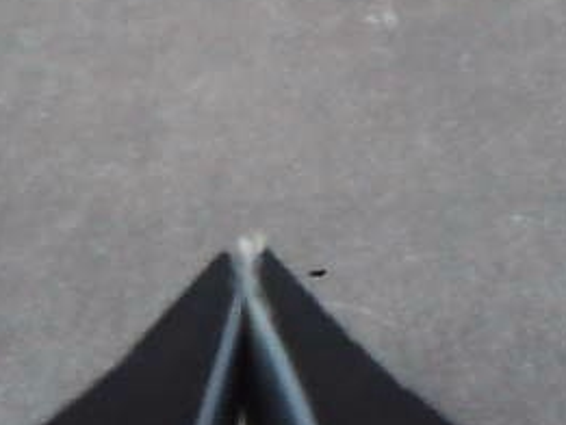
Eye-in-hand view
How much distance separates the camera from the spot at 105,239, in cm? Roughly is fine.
31
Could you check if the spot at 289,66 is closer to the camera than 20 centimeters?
Nope
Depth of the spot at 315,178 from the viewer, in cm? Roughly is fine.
33
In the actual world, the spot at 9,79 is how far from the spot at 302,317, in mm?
299
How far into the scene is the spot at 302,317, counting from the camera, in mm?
109
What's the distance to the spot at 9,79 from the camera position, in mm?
380
